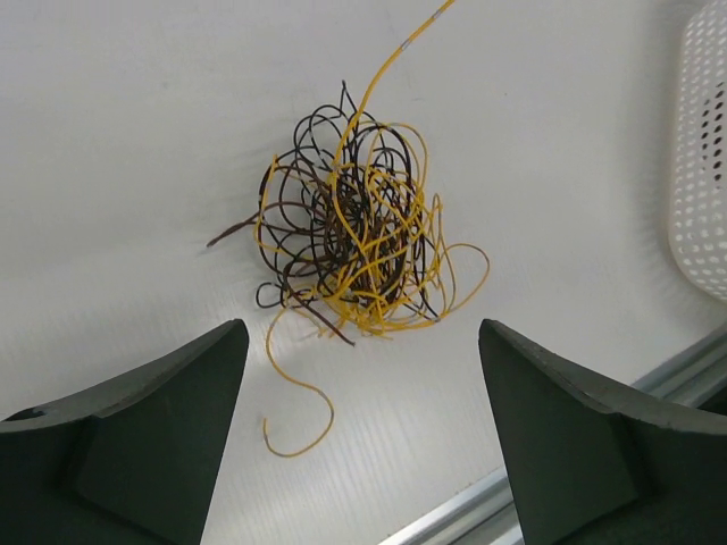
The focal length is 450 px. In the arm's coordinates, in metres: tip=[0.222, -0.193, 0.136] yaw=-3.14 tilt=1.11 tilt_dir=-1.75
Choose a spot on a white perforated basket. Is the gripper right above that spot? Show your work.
White perforated basket: pixel (698, 229)
Spot straight below the gripper: (272, 352)
Error right in the picture ≈ 0.347 m
Error up in the picture ≈ 0.104 m
Picture right, in the arm's axes = (cos(yaw), sin(yaw)) = (cos(-3.14), sin(-3.14)) = (-1.000, -0.002)
Picture up, in the arm's axes = (-sin(yaw), cos(yaw)) = (0.002, -1.000)
Move = error right * picture right + error up * picture up = 0.347 * (-1.000, -0.002) + 0.104 * (0.002, -1.000) = (-0.347, -0.105) m
New position = tip + move = (0.222, -0.193) + (-0.347, -0.105) = (-0.125, -0.298) m
Distance to move = sqrt((-0.347)^2 + (-0.105)^2) = 0.363 m
Lined up (within 0.02 m)? 0.363 >= 0.02, so no
